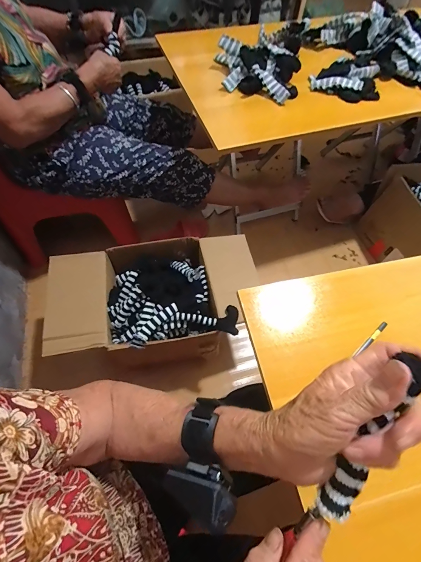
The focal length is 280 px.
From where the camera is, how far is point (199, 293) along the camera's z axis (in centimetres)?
73.8

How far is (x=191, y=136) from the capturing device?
3.574ft

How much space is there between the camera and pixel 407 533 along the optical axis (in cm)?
30.8

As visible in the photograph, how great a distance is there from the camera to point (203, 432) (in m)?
0.25

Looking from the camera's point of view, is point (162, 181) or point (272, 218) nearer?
point (162, 181)

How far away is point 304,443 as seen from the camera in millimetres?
195

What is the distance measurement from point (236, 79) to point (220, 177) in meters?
0.30

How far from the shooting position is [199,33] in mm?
1020

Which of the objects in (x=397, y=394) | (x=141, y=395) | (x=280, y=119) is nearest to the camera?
(x=397, y=394)

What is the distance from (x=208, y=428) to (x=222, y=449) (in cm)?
2.1

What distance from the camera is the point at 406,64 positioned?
0.78 metres

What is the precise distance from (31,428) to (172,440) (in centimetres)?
12.2

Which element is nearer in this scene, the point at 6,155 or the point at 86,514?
the point at 86,514

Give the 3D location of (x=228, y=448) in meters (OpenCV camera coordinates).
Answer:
(0.015, 0.142, 0.234)

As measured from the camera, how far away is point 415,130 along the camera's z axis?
1193mm

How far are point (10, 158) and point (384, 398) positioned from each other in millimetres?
858

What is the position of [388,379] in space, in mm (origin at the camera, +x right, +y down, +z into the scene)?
(114, 63, 177)

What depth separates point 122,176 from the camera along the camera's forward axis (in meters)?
0.79

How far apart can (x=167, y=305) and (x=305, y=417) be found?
0.50 meters

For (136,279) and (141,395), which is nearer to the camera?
(141,395)

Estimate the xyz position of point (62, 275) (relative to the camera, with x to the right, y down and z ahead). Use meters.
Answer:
(-0.391, -0.015, 0.730)

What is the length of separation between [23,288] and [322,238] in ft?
3.87

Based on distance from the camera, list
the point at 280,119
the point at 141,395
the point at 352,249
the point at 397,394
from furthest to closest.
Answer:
the point at 352,249
the point at 280,119
the point at 141,395
the point at 397,394
